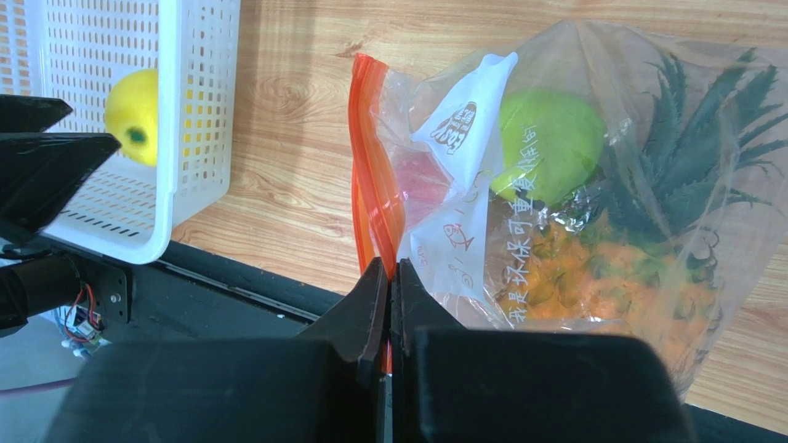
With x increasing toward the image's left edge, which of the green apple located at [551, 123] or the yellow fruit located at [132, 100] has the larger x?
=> The yellow fruit.
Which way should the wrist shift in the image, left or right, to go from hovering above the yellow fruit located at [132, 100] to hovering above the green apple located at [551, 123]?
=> Right.
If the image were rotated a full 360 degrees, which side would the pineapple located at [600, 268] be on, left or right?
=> Right.
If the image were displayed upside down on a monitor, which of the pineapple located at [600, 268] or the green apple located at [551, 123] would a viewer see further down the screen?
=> The green apple.
